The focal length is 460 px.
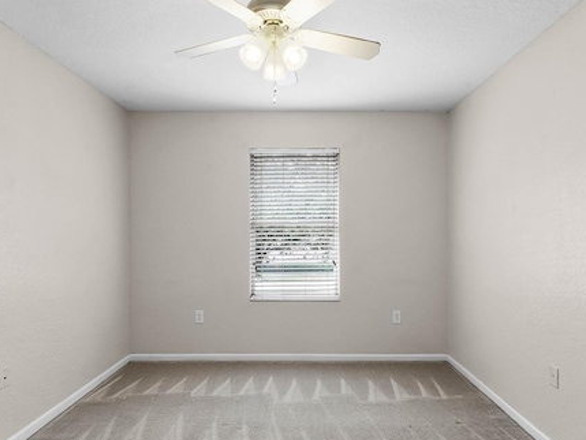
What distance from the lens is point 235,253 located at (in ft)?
14.7

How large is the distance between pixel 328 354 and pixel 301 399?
1089 mm

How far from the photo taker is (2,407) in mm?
2564

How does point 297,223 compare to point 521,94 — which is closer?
point 521,94

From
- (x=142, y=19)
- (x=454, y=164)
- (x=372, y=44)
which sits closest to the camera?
(x=372, y=44)

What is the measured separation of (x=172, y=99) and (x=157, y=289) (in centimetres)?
179

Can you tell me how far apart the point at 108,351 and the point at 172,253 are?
1.05 meters

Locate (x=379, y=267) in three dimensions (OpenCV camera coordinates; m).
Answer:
(0.84, 0.46, 4.47)

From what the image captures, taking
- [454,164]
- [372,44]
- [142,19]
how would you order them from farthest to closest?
[454,164], [142,19], [372,44]

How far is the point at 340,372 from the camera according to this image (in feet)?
13.3

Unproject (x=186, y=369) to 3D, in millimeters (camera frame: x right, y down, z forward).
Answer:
(-965, 1359, 4157)

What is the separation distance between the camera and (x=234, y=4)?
1.96 metres

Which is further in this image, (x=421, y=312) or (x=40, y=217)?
(x=421, y=312)

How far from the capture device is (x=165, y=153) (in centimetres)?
453

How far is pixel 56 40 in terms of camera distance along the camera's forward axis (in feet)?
9.50

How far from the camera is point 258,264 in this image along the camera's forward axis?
4.54m

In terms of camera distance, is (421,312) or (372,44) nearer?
(372,44)

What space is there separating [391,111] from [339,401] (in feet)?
8.91

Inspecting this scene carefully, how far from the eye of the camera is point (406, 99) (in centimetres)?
408

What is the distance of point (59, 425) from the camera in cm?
296

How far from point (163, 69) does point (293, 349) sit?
273cm

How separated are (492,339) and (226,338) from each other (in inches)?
94.6

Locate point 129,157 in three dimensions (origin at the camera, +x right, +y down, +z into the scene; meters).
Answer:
(-1.59, -0.60, 4.53)
